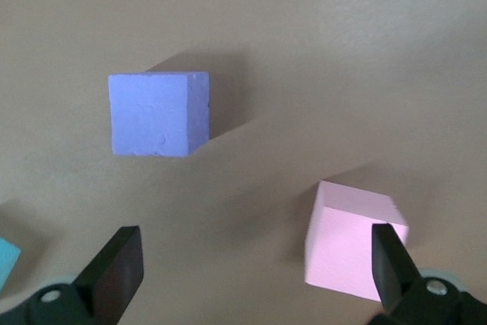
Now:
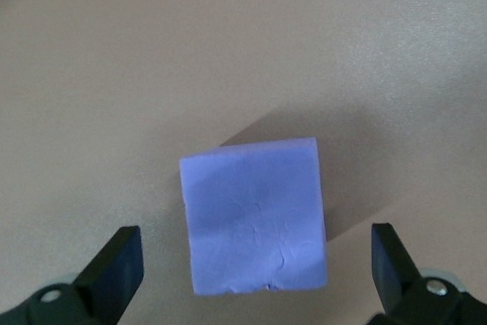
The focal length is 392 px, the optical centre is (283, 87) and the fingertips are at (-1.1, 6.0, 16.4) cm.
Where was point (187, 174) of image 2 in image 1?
[112, 85]
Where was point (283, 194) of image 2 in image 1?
[167, 102]
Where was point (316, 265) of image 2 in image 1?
[183, 143]
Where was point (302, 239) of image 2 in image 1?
[176, 129]
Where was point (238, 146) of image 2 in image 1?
[148, 72]
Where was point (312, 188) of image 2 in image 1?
[183, 101]
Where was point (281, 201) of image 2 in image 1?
[166, 106]
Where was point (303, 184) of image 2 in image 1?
[179, 97]
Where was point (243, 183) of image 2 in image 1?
[145, 94]
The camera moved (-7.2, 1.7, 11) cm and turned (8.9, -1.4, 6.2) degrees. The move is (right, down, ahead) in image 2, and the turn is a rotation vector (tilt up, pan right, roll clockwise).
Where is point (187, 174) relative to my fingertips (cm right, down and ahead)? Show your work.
Match in image 1: (112, 85)
Lens distortion: small
With the camera's turn undone = (112, 85) rotated by (-8.9, 1.4, -6.2) degrees = (125, 164)
Shift in x = 125 − 187 = -62 px
Pixels from centre = 125 − 283 = -158 px
Depth = (focal length × move right − pixels from centre × move ahead) / shift = (392 × (-7.2) − (-158) × 11) / (-62) = (-2822.4 − (-1738)) / (-62) = -1084.4 / (-62) = 17.5 cm
Right of the camera = (x − centre x) × depth / focal length = (187 − 283) × 17.5 / 392 = -4.3 cm
Down from the camera = (y − centre y) × depth / focal length = (174 − 87) × 17.5 / 392 = 3.9 cm
From the fingertips = (right, down, depth) − fingertips = (-4.3, 3.9, 17.5) − (-1.1, 6.0, 16.4) = (-3.2, -2.1, 1.1) cm
Between the fingers? no
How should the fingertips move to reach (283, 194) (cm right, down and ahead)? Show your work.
Match in image 1: (167, 102)
Lens distortion: small
With the camera's turn undone = (167, 102) rotated by (-8.9, 1.4, -6.2) degrees = (181, 176)
Shift in x = 181 − 283 = -102 px
Pixels from centre = 181 − 283 = -102 px
Depth = (focal length × move right − pixels from centre × move ahead) / shift = (392 × (-7.2) − (-102) × 11) / (-102) = (-2822.4 − (-1122)) / (-102) = -1700.4 / (-102) = 16.7 cm
Right of the camera = (x − centre x) × depth / focal length = (283 − 283) × 16.7 / 392 = 0.0 cm
Down from the camera = (y − centre y) × depth / focal length = (194 − 87) × 16.7 / 392 = 4.6 cm
From the fingertips = (right, down, depth) − fingertips = (0.0, 4.6, 16.7) − (-1.1, 6.0, 16.4) = (1.1, -1.4, 0.3) cm
Between the fingers? maybe
